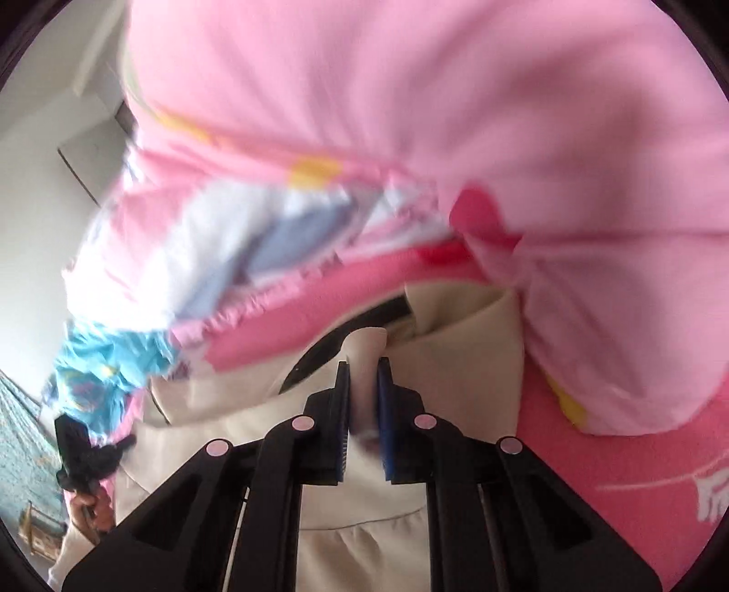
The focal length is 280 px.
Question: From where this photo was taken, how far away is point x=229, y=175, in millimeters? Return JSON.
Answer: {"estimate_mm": 173}

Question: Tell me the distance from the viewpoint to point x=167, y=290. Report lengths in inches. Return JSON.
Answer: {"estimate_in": 8.9}

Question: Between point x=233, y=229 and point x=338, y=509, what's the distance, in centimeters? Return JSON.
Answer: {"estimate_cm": 21.3}

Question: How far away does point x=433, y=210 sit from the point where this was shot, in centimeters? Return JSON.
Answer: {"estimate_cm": 22.8}

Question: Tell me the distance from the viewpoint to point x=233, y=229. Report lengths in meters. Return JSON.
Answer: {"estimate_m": 0.200}

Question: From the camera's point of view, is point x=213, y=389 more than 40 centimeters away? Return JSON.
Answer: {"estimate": false}

